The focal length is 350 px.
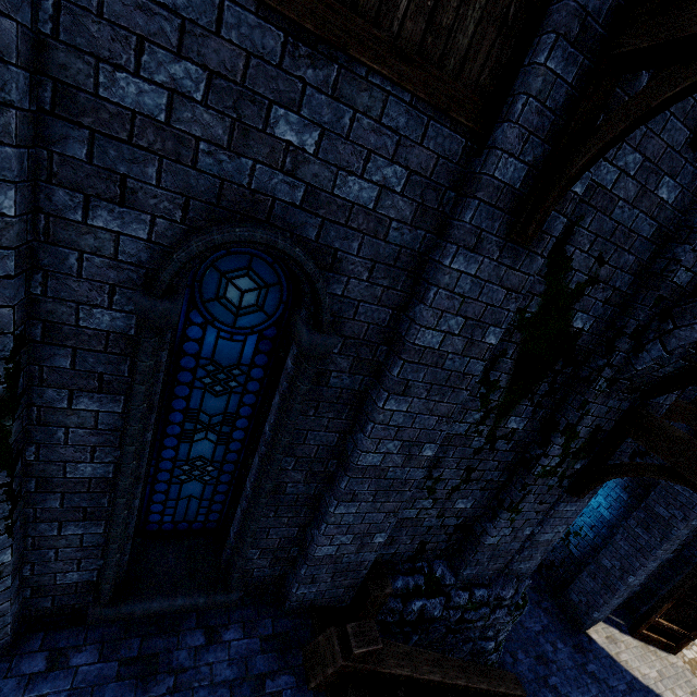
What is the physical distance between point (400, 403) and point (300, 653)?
3.53 m

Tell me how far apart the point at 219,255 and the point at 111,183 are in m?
0.94

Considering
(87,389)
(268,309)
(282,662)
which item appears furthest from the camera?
(282,662)

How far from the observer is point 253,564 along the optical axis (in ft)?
14.6

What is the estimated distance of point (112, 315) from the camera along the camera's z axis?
2.60m

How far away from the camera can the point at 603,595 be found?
9.23 metres

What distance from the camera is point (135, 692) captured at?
11.6ft

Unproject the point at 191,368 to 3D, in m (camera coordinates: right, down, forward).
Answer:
(-1.56, 0.20, 3.46)

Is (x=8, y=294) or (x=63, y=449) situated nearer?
(x=8, y=294)

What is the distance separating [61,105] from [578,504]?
789 cm

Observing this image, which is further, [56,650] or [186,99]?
[56,650]

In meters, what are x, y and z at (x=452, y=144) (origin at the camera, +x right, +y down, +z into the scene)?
(0.83, -1.63, 2.78)

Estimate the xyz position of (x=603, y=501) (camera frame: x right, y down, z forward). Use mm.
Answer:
(7248, 4343, 9891)

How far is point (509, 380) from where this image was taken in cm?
432

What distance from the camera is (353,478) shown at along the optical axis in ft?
12.6

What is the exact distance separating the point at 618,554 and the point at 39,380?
493 inches

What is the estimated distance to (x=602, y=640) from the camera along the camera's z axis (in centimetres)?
970

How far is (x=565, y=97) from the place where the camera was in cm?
260

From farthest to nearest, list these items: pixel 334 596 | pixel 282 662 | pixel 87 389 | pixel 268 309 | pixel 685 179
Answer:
pixel 334 596 > pixel 282 662 > pixel 685 179 > pixel 268 309 > pixel 87 389

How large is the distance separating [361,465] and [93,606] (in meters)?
3.09

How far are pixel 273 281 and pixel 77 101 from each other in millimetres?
1740

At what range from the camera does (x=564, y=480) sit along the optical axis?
534cm

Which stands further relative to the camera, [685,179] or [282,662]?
[282,662]
